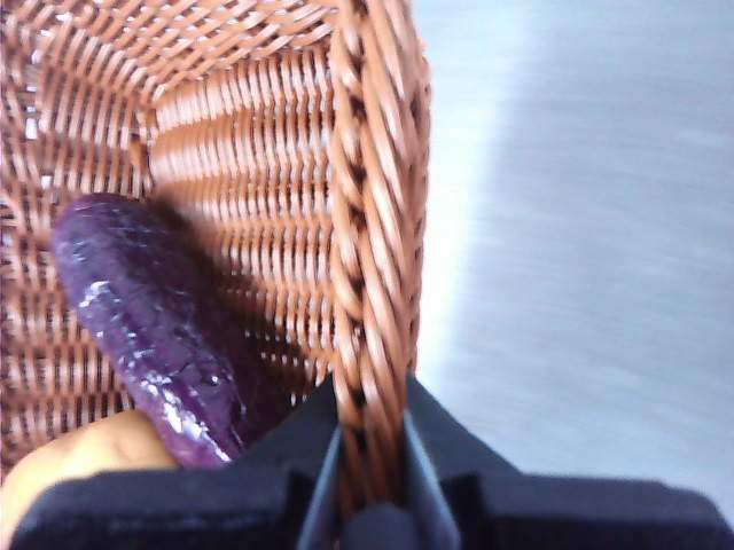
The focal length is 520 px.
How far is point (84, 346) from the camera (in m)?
0.235
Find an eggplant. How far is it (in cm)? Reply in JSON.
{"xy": [189, 369], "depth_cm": 15.8}
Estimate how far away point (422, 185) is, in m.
0.102
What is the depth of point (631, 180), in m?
0.385
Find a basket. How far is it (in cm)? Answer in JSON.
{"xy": [268, 119], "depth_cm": 19.7}
